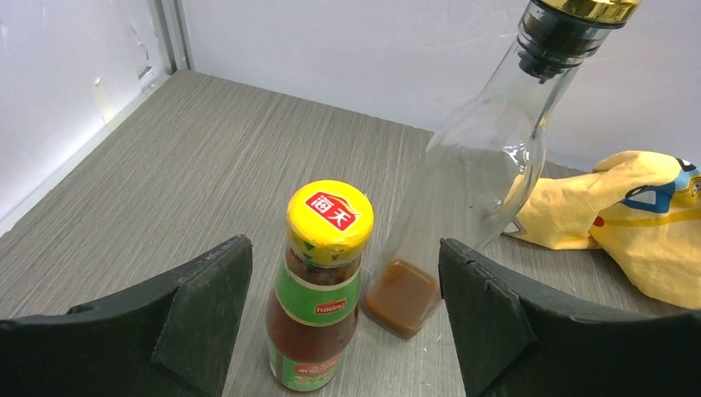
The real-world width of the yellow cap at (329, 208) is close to 0.031m.
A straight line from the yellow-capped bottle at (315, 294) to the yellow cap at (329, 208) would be 0.042m long.
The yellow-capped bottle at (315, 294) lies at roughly 0.151m from the camera.
